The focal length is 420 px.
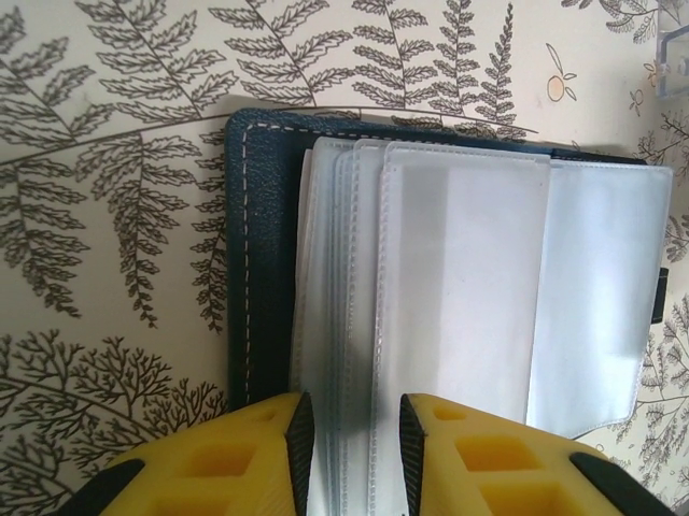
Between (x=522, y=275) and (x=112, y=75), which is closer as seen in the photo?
(x=112, y=75)

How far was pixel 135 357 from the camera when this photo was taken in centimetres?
7.9

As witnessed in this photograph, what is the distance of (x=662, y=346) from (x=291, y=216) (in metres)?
0.20

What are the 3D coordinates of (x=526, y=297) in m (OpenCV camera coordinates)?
(0.050, 0.011, 0.117)

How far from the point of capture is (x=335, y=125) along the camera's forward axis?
0.297ft

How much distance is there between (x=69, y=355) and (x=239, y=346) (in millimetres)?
30

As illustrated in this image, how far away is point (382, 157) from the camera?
87 mm

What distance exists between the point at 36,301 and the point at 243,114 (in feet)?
0.16

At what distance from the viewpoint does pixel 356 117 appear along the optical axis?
0.318ft

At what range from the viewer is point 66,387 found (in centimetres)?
7.4

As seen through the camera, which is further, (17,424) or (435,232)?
(435,232)

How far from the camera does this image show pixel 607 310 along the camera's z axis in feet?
0.46

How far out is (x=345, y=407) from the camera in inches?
3.66

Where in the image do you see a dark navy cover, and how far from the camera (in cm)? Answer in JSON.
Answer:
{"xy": [248, 269], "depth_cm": 8.4}

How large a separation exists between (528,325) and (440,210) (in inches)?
1.90

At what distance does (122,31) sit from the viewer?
2.80 inches

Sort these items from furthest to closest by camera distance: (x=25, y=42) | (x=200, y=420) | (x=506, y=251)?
(x=506, y=251) → (x=200, y=420) → (x=25, y=42)

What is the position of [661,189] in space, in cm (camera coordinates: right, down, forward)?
(11.0, -2.4, 14.6)
